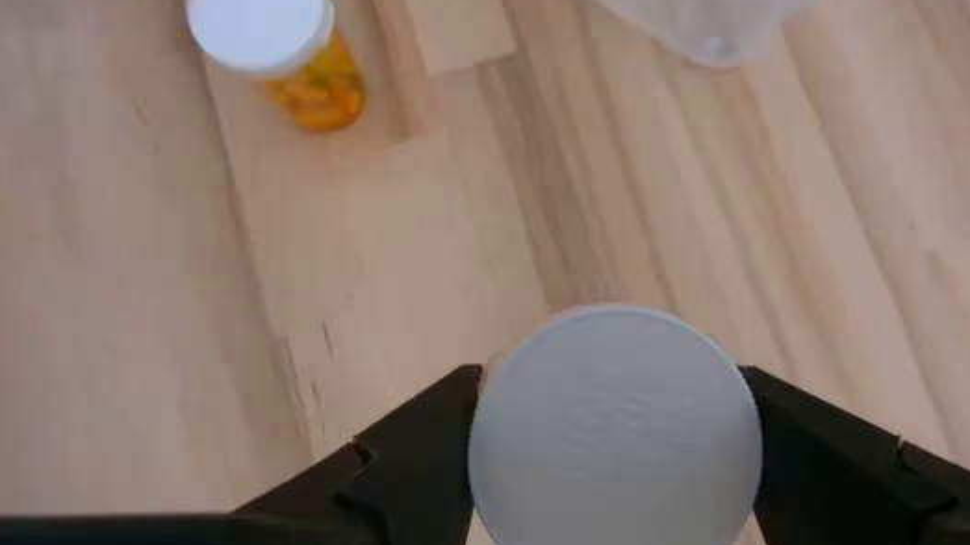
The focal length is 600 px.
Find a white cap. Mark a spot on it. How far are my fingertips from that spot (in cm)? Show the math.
Where the fingertips would meet: pixel (617, 389), depth: about 10.9 cm
White cap: pixel (258, 4), depth: about 20.0 cm
Forward = object depth - fingertip depth = 20.0 - 10.9 = 9.1 cm
Right of the fingertips: about -11.1 cm
Down from the fingertips: about -11.3 cm
Total distance = sqrt(forward^2 + right^2 + down^2) = sqrt(9.1^2 + (-11.1)^2 + (-11.3)^2) = 18.3 cm
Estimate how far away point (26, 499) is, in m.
0.237
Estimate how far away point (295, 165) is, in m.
0.260
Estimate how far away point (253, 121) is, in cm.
26.2
